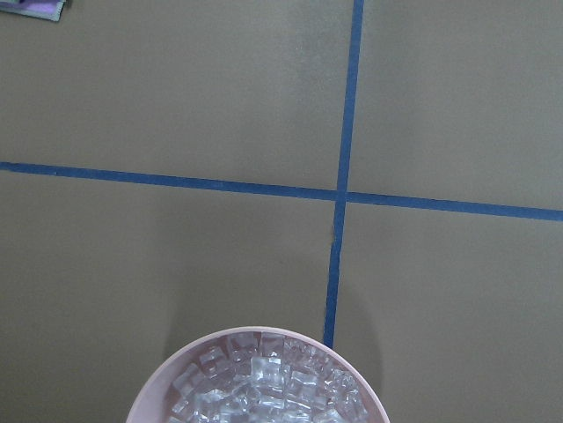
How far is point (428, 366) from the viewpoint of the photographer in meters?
0.378

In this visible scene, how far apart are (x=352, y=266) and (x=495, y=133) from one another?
188 mm

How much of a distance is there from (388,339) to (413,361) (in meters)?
0.030

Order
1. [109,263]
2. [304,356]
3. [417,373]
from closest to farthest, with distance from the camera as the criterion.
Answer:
[304,356] → [417,373] → [109,263]

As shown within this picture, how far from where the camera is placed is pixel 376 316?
384 millimetres

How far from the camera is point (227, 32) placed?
414 mm

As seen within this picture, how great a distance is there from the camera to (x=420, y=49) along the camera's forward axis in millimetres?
400

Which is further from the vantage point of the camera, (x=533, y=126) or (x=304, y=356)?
(x=533, y=126)

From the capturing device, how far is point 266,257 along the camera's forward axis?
1.293 ft

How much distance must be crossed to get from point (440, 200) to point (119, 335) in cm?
33.7

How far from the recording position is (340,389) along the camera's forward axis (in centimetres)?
32.2

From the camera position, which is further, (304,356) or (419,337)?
(419,337)

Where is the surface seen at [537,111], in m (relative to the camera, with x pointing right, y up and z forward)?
(0.245, 0.095, 0.389)

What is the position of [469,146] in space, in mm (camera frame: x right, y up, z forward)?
(179, 61, 390)

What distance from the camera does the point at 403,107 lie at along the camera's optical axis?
39.7cm

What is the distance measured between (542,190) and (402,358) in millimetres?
205

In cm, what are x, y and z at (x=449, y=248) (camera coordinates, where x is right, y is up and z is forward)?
(15.8, -3.6, 38.5)

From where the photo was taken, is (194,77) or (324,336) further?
(194,77)

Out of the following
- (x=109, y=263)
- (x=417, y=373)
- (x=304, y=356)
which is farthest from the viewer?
(x=109, y=263)

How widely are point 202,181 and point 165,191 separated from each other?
0.126 ft

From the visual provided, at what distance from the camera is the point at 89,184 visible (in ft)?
1.346

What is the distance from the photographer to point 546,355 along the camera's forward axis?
0.372 metres

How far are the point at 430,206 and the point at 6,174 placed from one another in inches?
16.80
